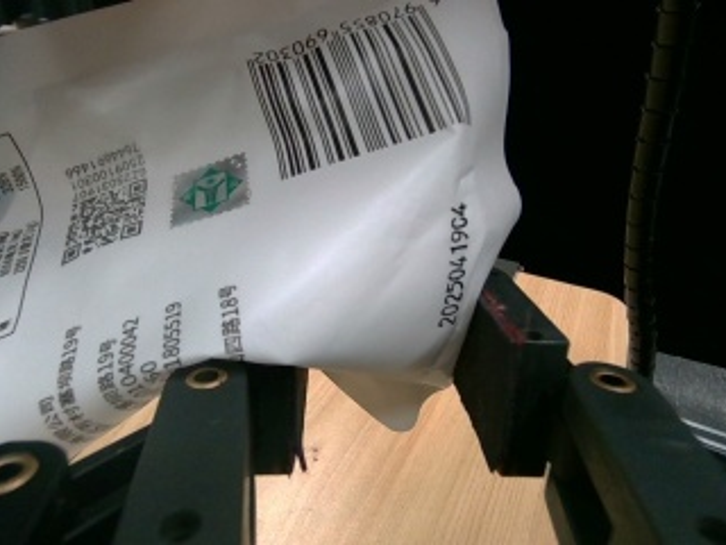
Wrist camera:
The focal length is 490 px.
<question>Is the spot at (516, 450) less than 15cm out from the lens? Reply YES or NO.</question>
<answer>YES</answer>
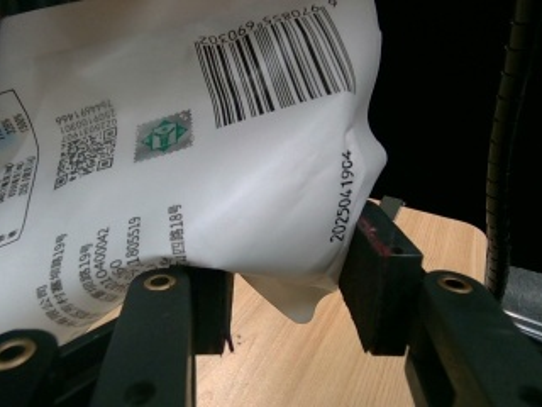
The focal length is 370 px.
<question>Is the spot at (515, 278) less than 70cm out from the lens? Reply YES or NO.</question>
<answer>NO</answer>
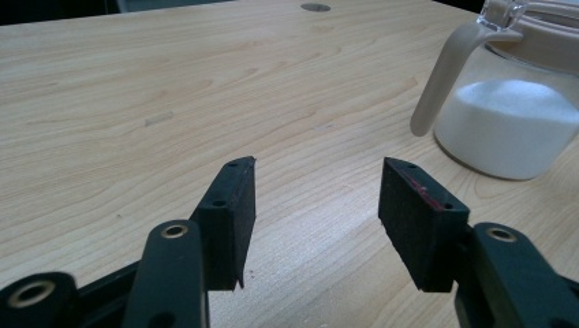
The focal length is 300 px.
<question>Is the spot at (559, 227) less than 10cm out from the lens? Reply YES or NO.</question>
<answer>NO</answer>
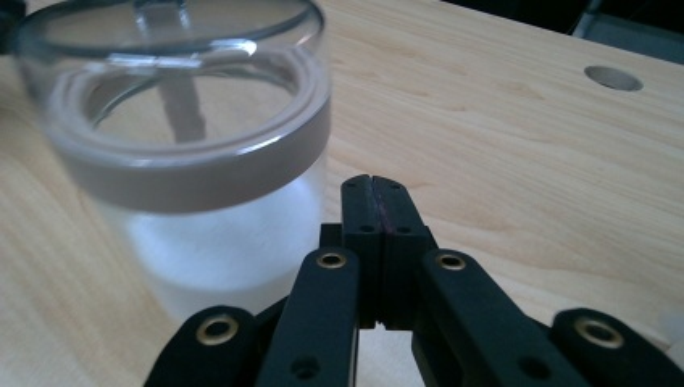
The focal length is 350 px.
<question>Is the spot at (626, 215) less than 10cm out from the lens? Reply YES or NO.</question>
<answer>NO</answer>
